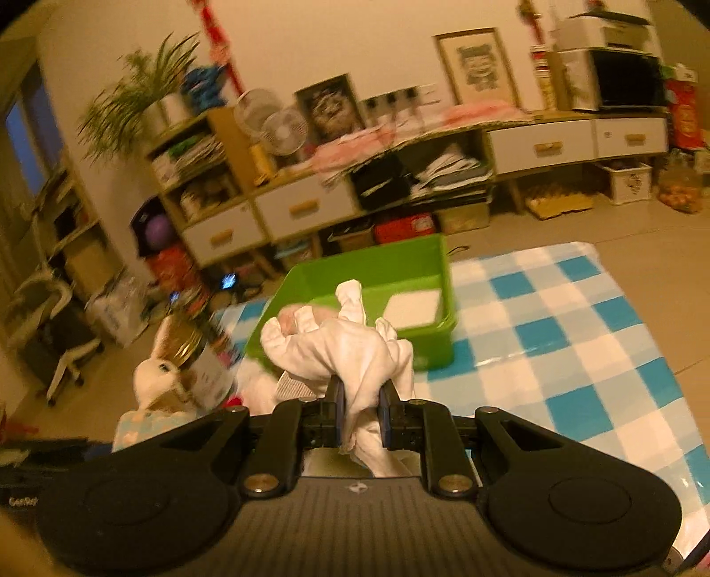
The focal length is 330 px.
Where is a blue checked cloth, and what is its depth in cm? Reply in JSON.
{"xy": [550, 343], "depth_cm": 31.1}
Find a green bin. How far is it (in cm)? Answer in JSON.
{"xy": [390, 269], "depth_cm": 49.9}
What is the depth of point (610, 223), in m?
0.95
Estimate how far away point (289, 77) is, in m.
1.12
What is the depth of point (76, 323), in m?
1.56
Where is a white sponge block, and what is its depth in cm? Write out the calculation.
Location: (417, 307)
Edge pixels: (383, 313), (439, 306)
Span in pixels = sqrt((439 - 383)^2 + (313 - 306)^2) = 56 px
Actual span: about 6.7 cm
Distance = focal length * actual span / span in pixels = 330 * 6.7 / 56 = 39.5 cm
